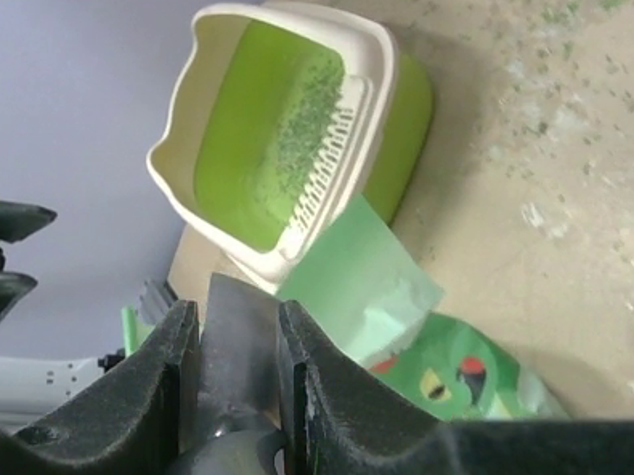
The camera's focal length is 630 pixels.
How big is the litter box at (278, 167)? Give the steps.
Real size ≈ 28.1 cm
Opposite edges: (244, 270), (332, 9)
Apparent size = √((332 − 244)² + (270 − 9)²) = 275 px
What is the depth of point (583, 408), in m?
0.424
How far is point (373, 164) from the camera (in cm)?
55.3
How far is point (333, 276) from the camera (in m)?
0.361
